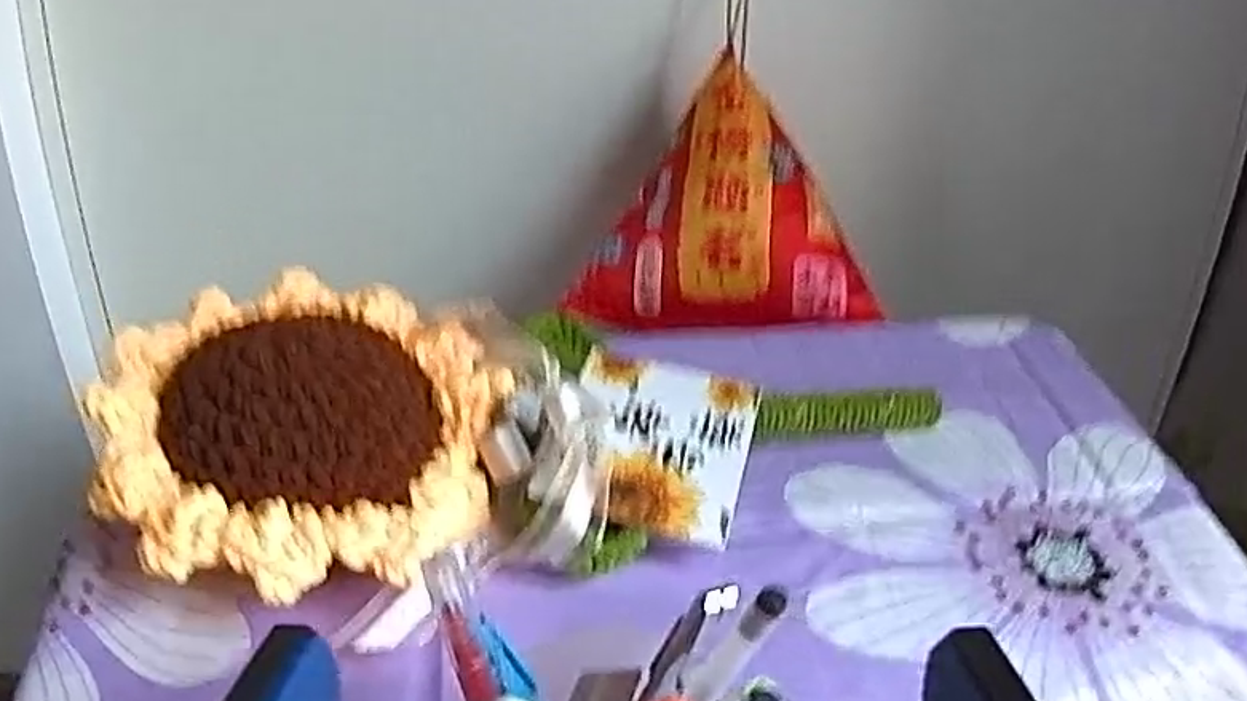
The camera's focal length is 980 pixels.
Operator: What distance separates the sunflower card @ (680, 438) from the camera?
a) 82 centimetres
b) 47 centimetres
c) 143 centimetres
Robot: b)
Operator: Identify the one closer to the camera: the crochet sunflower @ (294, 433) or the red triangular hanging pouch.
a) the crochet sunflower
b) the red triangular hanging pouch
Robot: a)
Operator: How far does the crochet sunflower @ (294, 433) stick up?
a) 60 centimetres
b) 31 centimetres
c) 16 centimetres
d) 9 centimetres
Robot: d)
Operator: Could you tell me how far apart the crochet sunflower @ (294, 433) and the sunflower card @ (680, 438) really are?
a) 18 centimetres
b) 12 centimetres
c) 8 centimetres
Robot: a)
